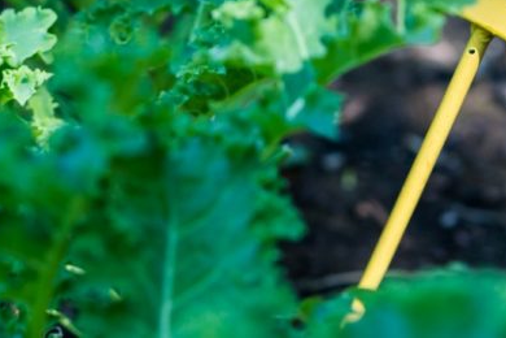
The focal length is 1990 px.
Taking depth into account, the yellow metal stake at column 424, row 160 and the curly kale leaf at column 315, row 20 are 8.2 centimetres apart.
The spot at column 197, row 220 lies at roughly 52.5 centimetres from the camera.
Relative to the spot at column 238, row 235, the yellow metal stake at column 424, row 160 is further back by 9.2 centimetres.
